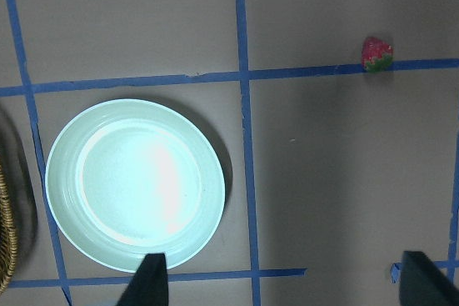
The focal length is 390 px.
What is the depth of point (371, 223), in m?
0.462
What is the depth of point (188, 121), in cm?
40.8
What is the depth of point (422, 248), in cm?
47.0
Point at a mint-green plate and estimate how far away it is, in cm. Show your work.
Position in the image: (134, 179)
Opposite edges: (47, 192), (223, 176)
Span in pixels = √((223 − 47)² + (192 − 176)²) = 177 px
Physical span ≈ 19.6 cm
Depth = focal length × physical span ÷ span in pixels = 390 × 19.6 ÷ 177 = 43.2 cm
